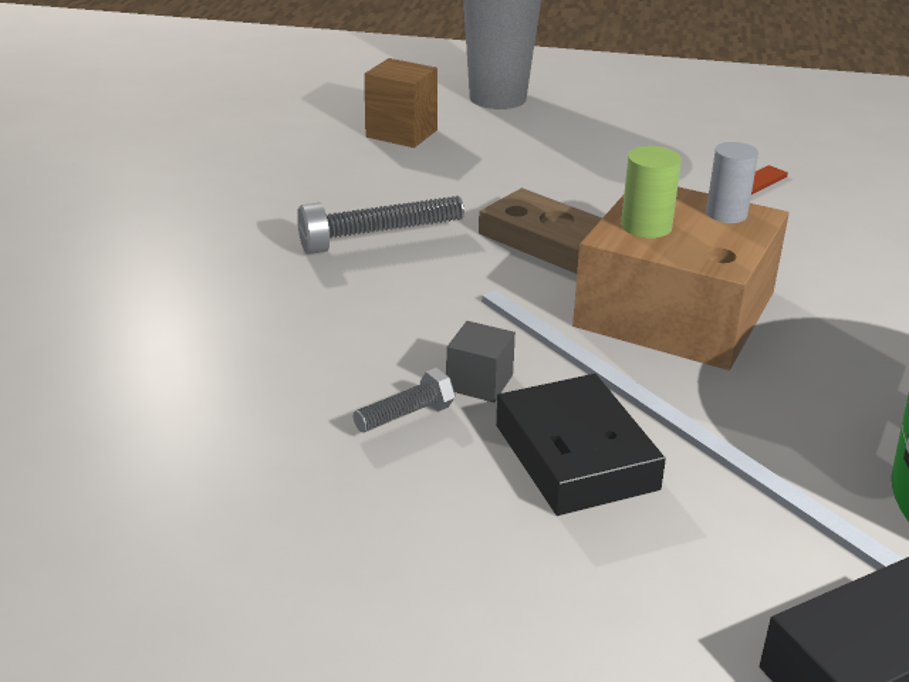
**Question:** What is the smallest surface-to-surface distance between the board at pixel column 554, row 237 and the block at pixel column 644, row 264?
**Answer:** roughly 0.5 centimeters

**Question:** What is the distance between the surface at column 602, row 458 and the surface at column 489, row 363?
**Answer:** roughly 8.6 centimeters

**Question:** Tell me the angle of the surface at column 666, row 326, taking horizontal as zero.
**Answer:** roughly 90°

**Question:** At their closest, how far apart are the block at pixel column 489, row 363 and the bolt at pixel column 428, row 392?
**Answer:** roughly 0.6 centimeters

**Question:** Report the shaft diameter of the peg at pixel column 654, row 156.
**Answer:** roughly 2.8 centimeters

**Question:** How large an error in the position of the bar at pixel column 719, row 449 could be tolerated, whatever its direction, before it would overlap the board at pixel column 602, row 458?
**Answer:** roughly 1.6 centimeters

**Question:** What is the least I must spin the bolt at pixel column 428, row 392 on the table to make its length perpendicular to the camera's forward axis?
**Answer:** roughly 36°

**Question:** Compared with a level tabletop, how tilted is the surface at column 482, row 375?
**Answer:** roughly 90°

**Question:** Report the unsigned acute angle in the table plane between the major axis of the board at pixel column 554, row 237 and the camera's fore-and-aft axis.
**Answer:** roughly 51°

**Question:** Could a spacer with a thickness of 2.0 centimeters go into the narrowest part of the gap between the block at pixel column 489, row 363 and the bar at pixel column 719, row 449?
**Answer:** yes

